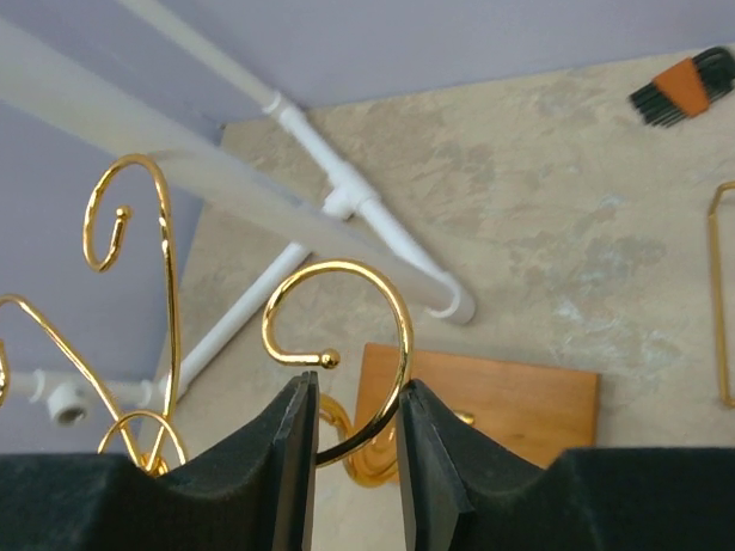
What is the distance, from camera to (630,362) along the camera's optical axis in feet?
1.316

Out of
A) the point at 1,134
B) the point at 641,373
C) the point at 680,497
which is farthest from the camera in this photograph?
the point at 1,134

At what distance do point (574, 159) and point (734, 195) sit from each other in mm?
129

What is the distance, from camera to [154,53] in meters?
0.637

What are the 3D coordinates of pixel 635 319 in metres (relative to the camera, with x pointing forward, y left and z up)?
(0.408, -0.212, -0.035)

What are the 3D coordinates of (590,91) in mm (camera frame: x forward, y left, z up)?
(482, -208, 171)

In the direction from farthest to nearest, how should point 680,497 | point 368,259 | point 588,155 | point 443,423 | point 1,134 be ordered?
point 1,134 > point 588,155 > point 368,259 > point 443,423 > point 680,497

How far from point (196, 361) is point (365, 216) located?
28.2 cm

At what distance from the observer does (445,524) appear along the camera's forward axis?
0.067 m

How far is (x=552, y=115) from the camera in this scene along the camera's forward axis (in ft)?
1.625

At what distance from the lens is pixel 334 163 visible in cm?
59.5

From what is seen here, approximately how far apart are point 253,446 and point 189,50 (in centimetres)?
58.0

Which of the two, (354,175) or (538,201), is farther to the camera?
(354,175)

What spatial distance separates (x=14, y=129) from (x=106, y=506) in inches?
27.30

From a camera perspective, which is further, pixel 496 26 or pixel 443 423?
pixel 496 26

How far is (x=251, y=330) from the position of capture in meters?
0.632

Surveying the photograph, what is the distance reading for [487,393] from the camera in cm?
43.3

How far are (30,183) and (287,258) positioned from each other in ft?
1.027

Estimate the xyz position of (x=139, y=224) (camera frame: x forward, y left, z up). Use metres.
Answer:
(0.708, 0.312, 0.070)

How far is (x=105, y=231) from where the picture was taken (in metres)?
0.674

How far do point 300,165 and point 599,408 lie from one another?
447 mm

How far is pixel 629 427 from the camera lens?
1.278ft

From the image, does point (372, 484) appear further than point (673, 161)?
Yes
